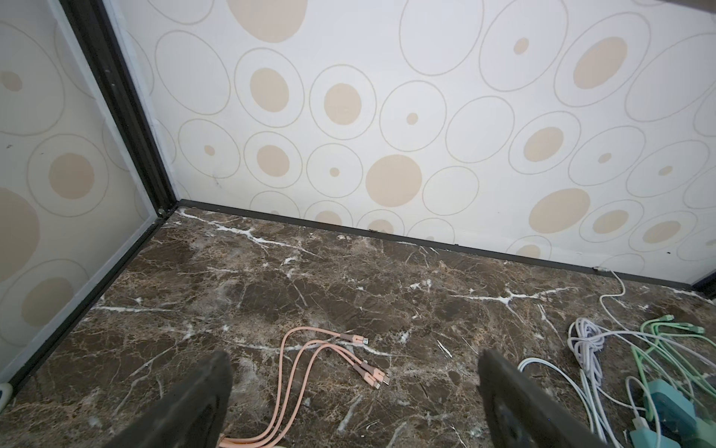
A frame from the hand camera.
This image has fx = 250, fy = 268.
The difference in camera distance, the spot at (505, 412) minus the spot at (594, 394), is -27 cm.
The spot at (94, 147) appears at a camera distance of 37 cm.
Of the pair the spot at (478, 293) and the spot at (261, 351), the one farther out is the spot at (478, 293).
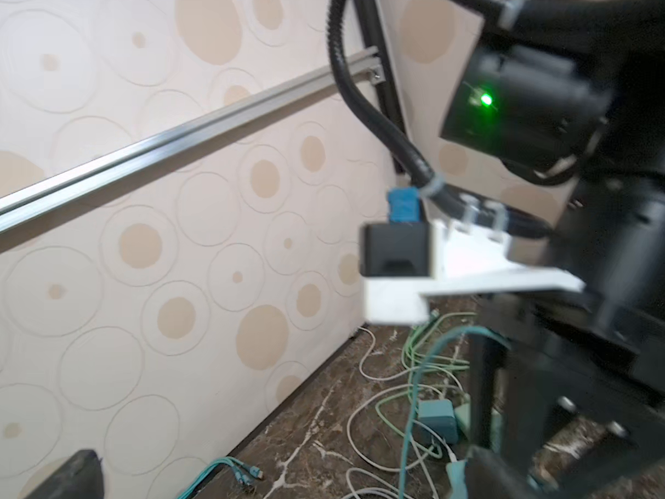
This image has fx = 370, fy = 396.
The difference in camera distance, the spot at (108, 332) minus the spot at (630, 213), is 28 cm.
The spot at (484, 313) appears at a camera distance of 21 cm.
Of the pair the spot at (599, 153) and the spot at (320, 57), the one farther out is the spot at (320, 57).
